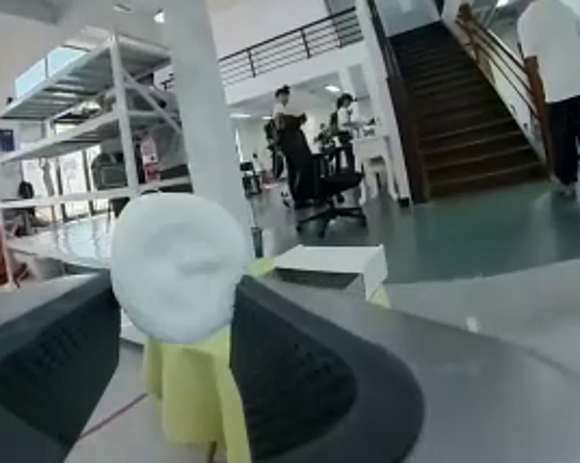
Query: Report the depth value at the cloth at [193, 384]. I need it in metres.
Result: 0.71
Query: Say whether the box at [327, 271] is located less than 0.5 m from the camera that shot this.
Result: No.
Query: Could you estimate how far point [202, 63] is from the camera (metres)?
Result: 1.80
Query: ok so point [81, 22] and point [436, 297], which one is further away from the camera in this shot
Result: point [81, 22]
Query: How far into the scene is point [16, 133], counting from the camera (metres)?
Result: 4.72
Query: quick check: point [449, 310] or point [35, 29] closer to cam?
Result: point [449, 310]
Query: Is point [5, 5] more distant from the camera than 3.7 m?
Result: No.
Query: From the cloth at [193, 384], how far is the box at [327, 271] (metres)?
Result: 0.40
